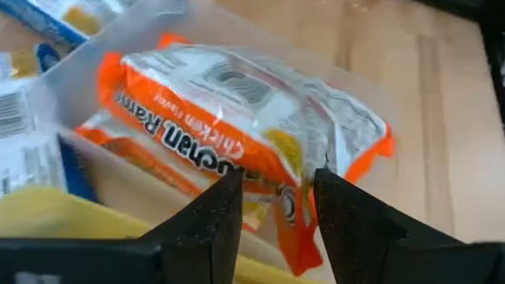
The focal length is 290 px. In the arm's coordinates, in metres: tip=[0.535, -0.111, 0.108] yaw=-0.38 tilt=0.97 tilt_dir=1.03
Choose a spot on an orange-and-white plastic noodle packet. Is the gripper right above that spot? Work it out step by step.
Orange-and-white plastic noodle packet: pixel (240, 139)
Going straight down, the gripper lands at: (277, 179)
Gap right in the picture ~ -0.015 m
Gap up in the picture ~ 0.013 m
Picture right, in the arm's axes = (cos(yaw), sin(yaw)) = (cos(-0.38), sin(-0.38)) = (0.929, -0.371)
Picture up, in the arm's axes = (-sin(yaw), cos(yaw)) = (0.371, 0.929)
Move = gap right * picture right + gap up * picture up = -0.015 * (0.929, -0.371) + 0.013 * (0.371, 0.929) = (-0.009, 0.018) m
New position = tip + move = (0.535, -0.111) + (-0.009, 0.018) = (0.526, -0.093) m
Distance to move = sqrt((-0.009)**2 + 0.018**2) = 0.02012 m
Lined up (within 0.02 m)? 0.02012 >= 0.02, so no
